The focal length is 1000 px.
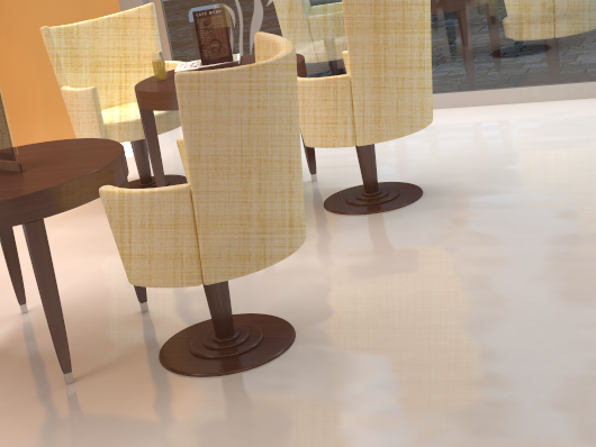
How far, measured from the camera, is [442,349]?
320 centimetres

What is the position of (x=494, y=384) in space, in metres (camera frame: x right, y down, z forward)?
(0.56, 0.46, 2.94)

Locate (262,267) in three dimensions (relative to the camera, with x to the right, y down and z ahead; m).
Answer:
(-0.11, 0.14, 3.11)

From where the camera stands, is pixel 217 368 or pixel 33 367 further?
pixel 33 367

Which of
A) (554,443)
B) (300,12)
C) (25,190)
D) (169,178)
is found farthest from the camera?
(300,12)

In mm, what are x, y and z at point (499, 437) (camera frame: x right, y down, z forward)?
(520, 552, 2671)

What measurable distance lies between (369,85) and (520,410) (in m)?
1.90

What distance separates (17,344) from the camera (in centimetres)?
377

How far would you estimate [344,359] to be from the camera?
323 cm

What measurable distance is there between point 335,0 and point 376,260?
2925mm

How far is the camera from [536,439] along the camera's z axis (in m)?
2.64

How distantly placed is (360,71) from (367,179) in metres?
0.67

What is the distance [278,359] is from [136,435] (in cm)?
56

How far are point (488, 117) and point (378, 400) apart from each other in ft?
11.2

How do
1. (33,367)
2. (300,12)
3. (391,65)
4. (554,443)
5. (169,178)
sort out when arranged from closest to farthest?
(554,443)
(33,367)
(391,65)
(169,178)
(300,12)

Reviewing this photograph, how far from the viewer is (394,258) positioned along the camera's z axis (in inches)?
158

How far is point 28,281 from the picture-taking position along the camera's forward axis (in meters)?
4.45

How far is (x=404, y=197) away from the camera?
4.75m

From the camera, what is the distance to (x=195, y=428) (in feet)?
9.68

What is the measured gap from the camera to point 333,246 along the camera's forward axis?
4269 millimetres

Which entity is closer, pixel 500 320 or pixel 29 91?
pixel 500 320

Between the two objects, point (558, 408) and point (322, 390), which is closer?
point (558, 408)

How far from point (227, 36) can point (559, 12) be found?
7.22 feet
